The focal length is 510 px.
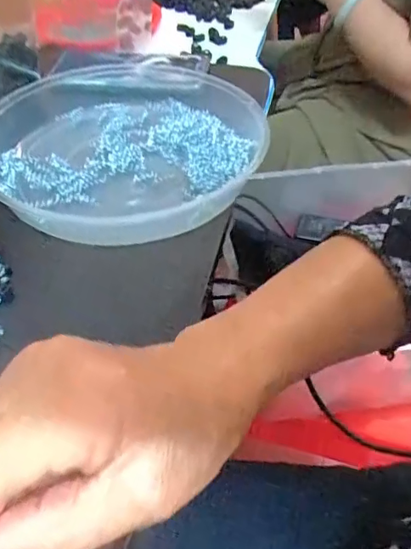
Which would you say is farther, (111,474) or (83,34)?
(83,34)

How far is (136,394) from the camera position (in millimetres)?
153

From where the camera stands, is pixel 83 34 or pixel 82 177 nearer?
pixel 82 177

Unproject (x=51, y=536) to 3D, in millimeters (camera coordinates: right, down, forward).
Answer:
(-46, 78, 150)

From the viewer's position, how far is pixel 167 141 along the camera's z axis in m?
0.458

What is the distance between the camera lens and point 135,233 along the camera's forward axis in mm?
381

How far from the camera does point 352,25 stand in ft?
2.624

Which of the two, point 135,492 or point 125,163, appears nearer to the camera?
point 135,492

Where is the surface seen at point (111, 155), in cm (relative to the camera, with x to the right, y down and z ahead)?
(-8.1, -10.2, 43.9)

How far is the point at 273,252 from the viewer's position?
62.9 cm

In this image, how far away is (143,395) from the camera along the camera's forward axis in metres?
0.155

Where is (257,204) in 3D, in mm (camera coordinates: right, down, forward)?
(68, -92, 674)

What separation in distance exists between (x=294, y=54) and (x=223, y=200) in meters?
0.762

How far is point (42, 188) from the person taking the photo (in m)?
0.412

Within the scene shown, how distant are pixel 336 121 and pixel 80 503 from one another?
801 millimetres

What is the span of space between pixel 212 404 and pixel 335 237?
14.5cm

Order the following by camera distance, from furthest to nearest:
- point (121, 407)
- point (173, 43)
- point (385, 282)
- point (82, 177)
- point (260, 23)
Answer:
point (260, 23)
point (173, 43)
point (82, 177)
point (385, 282)
point (121, 407)

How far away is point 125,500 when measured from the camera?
153 millimetres

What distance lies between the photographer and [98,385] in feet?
0.491

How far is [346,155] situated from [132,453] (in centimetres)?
84.5

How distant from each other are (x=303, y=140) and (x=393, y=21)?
220 millimetres

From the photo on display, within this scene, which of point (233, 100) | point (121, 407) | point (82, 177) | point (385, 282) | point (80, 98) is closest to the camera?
point (121, 407)
